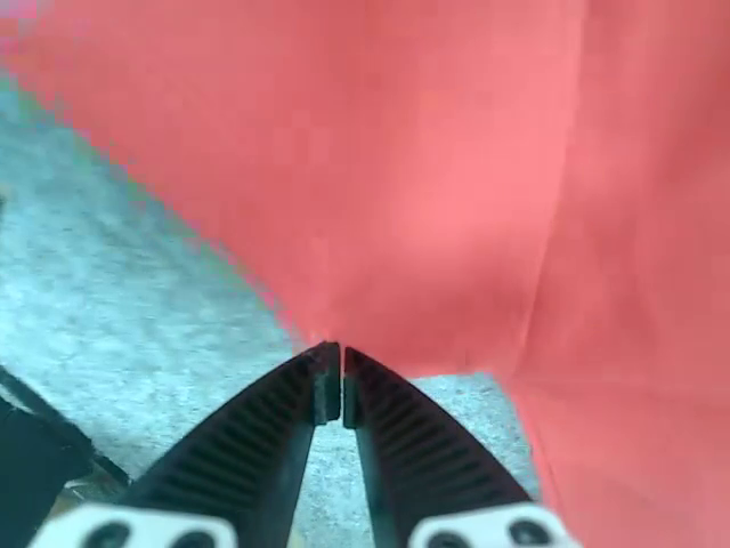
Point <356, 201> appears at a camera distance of 13.4 centimeters.
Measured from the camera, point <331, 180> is 13.1 centimeters away.
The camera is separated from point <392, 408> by 10.7 centimeters.
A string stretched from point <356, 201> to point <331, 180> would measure 0.9 centimeters.
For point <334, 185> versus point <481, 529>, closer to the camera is point <481, 529>.
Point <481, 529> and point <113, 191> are 11.7 centimeters apart.
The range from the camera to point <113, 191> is 13.5 centimeters.
